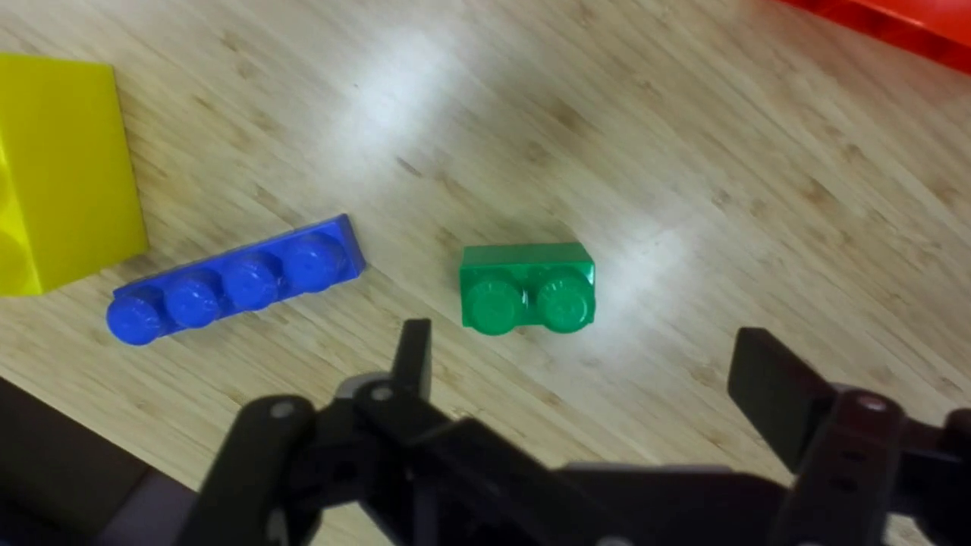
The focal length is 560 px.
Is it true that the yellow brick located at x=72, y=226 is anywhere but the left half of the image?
No.

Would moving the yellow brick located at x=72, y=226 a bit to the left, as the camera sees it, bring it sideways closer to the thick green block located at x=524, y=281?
No.

